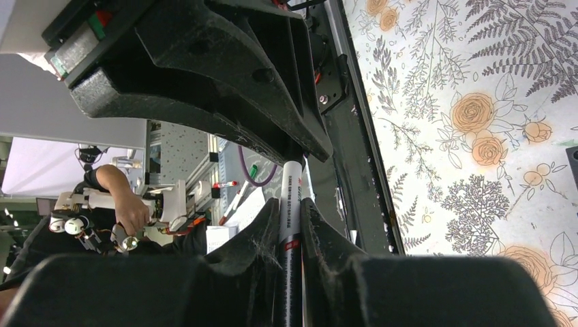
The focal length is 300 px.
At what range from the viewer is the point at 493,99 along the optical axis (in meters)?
0.27

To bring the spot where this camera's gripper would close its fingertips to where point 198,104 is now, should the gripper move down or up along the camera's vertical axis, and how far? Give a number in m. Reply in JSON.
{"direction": "up", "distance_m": 0.045}

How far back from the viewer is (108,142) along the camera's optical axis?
2.12m

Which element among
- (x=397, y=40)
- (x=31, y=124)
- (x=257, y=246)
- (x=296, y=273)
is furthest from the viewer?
(x=31, y=124)

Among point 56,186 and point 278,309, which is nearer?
point 278,309

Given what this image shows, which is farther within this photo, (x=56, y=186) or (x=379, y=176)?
(x=56, y=186)

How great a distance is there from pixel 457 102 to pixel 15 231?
551.3cm

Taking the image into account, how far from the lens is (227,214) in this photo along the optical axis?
0.74 m

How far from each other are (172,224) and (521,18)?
996 millimetres

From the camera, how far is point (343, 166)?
0.43 meters

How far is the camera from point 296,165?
0.15 metres

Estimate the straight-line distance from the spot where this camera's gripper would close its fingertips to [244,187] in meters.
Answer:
0.53

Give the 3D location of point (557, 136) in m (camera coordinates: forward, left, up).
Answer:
(0.232, -0.212, 0.024)

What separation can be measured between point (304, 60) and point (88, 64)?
0.10m

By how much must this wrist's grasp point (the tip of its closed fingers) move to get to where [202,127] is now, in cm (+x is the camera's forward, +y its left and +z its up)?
(-1.1, 4.1, 3.7)

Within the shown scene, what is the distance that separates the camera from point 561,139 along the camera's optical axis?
0.755 ft

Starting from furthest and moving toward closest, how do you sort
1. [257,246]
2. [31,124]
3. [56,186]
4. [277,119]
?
1. [56,186]
2. [31,124]
3. [277,119]
4. [257,246]

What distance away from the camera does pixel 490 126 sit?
273 mm

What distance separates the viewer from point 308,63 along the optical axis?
0.17 metres

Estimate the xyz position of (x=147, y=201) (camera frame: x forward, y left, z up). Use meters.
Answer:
(0.985, 0.484, -0.118)

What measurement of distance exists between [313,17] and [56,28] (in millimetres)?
478

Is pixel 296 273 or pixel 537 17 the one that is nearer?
pixel 296 273

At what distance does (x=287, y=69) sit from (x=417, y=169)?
0.24 meters

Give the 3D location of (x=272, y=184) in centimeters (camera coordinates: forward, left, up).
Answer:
(57.5, 3.7, -3.5)

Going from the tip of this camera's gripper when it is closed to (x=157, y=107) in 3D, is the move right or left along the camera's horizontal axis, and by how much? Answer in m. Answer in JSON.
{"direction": "left", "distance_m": 0.051}

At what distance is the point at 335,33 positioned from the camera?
18.18 inches

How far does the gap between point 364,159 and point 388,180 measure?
48 mm
